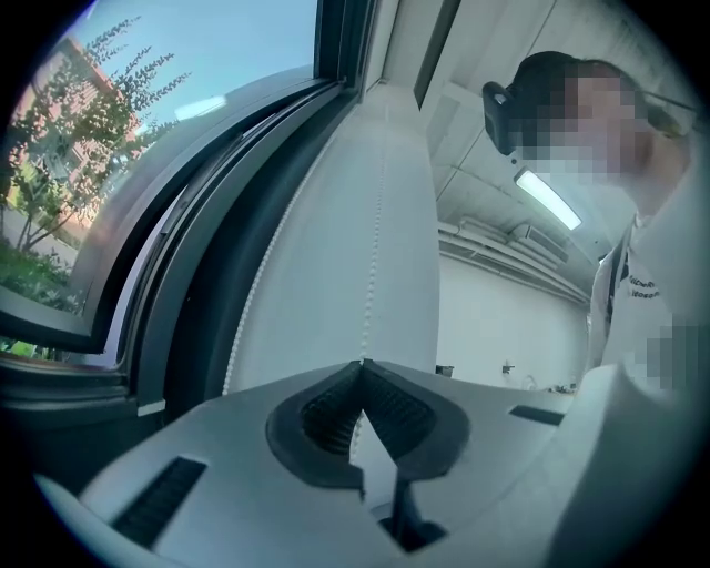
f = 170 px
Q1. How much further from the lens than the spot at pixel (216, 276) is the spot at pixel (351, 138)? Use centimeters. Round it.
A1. about 16 centimeters

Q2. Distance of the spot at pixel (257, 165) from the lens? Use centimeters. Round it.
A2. about 17 centimeters

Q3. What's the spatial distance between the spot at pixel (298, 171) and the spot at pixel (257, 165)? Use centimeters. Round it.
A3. about 6 centimeters

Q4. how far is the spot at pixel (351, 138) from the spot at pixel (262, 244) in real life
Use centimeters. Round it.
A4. about 31 centimeters

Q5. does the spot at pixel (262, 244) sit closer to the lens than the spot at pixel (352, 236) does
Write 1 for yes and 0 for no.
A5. 1

